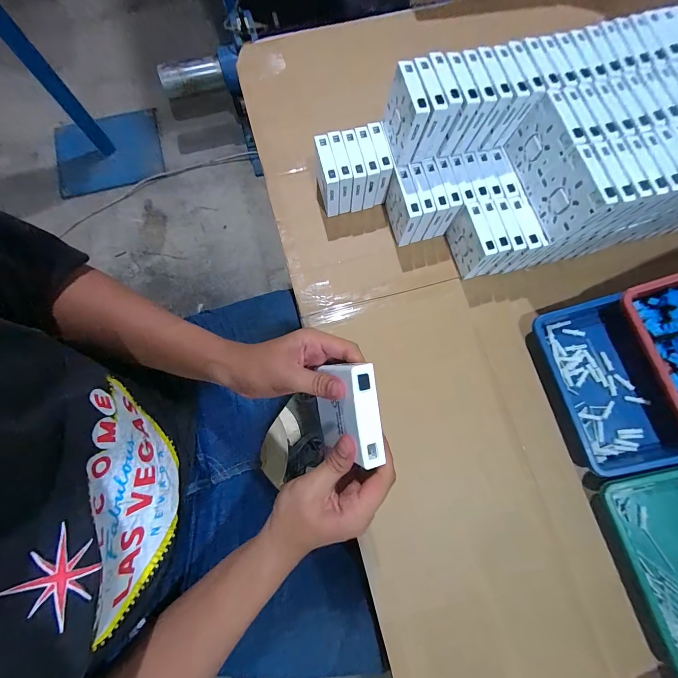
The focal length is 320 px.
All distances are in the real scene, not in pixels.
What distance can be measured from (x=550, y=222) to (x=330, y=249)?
1.074 feet

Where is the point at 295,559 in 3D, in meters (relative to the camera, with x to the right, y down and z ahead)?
(-0.040, 0.204, 0.295)

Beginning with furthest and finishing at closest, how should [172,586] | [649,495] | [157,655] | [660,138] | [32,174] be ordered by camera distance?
1. [32,174]
2. [649,495]
3. [660,138]
4. [172,586]
5. [157,655]

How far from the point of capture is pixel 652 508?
0.439 meters

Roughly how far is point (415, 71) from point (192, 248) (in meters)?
1.202

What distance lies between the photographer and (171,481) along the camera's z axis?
1.094 ft

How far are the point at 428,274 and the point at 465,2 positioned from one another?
68.8 cm

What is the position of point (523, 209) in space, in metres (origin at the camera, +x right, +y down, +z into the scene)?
(0.274, -0.193, 0.480)

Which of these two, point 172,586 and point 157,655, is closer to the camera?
point 157,655

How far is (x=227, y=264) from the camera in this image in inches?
54.24

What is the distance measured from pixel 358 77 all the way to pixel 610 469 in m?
0.916

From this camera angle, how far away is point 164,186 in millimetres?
1435

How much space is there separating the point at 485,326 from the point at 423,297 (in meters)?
0.111

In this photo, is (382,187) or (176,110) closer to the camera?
(382,187)

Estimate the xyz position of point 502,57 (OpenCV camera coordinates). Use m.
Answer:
(0.216, -0.371, 0.429)

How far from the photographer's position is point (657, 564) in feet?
1.401

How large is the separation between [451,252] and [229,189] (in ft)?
4.038

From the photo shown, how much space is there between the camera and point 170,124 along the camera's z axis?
1501 millimetres

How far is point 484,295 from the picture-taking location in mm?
533

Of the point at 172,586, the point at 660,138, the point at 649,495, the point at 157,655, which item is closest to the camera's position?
the point at 157,655

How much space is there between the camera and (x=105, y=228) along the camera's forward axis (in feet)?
4.474

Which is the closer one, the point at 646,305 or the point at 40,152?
the point at 646,305

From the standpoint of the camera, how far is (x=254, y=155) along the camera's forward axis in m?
1.437
